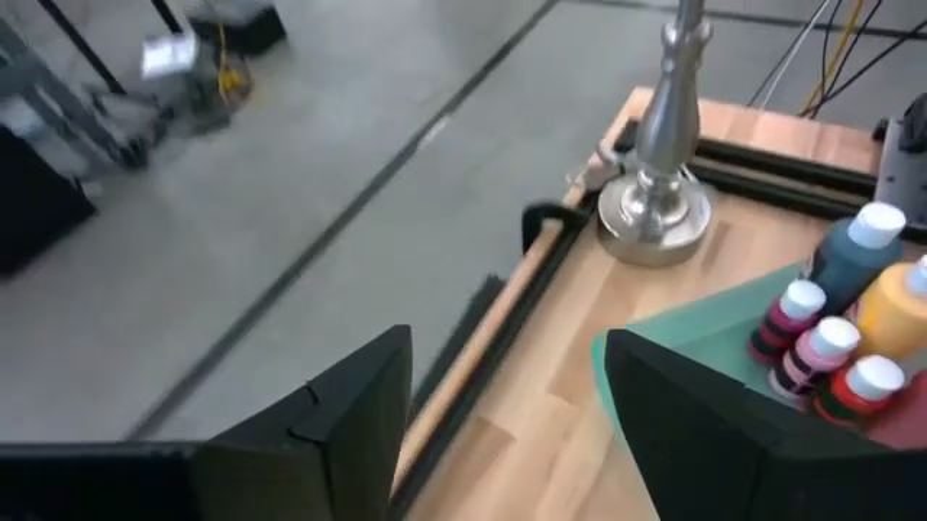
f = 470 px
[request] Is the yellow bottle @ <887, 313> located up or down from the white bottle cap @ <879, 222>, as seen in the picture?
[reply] Down
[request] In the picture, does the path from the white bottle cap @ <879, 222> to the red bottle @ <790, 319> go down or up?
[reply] Down
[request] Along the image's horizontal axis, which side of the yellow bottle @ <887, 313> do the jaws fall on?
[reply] Left
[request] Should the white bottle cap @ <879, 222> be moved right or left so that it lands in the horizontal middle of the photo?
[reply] Left
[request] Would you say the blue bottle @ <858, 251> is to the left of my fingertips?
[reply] No
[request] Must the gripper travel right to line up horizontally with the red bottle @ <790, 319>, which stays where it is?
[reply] Yes
